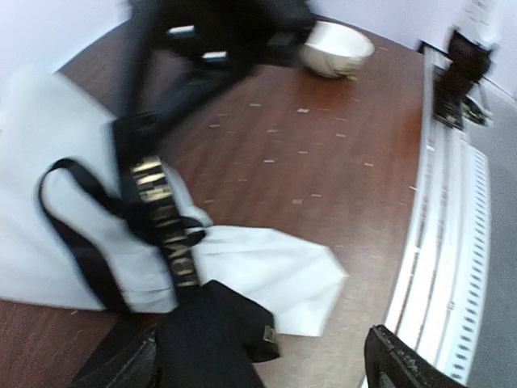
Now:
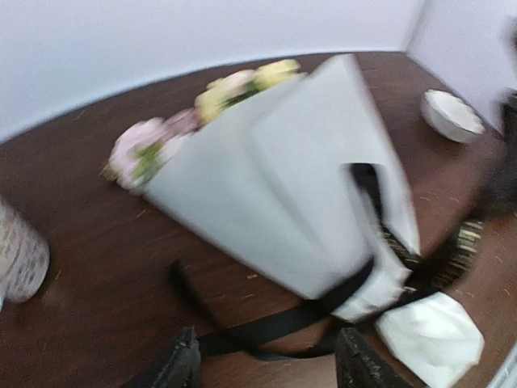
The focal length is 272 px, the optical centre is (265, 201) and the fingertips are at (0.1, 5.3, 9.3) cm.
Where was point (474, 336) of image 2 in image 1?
[316, 253]
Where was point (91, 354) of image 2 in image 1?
out of view
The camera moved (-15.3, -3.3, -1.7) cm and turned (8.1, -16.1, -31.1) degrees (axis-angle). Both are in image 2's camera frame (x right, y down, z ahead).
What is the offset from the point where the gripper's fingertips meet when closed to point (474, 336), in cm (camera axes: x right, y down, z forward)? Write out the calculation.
In image 1: (316, 253)
Lens distortion: too large to triangulate
Depth: about 19.9 cm
Right of the camera: about 21.6 cm
Down from the camera: about 13.9 cm
Offset = (right, down, depth) - fingertips = (21.6, 13.9, 19.9) - (0.1, 5.3, 9.3) = (21.5, 8.6, 10.6) cm
Between the fingers? no
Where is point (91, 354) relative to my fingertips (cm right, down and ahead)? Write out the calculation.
In image 1: out of view, so can't triangulate
Depth: about 20.9 cm
Right of the camera: about -17.8 cm
Down from the camera: about 15.6 cm
Offset = (right, down, depth) - fingertips = (-17.8, 15.6, 20.9) - (0.1, 5.3, 9.3) = (-17.9, 10.3, 11.6) cm
Between the fingers? no
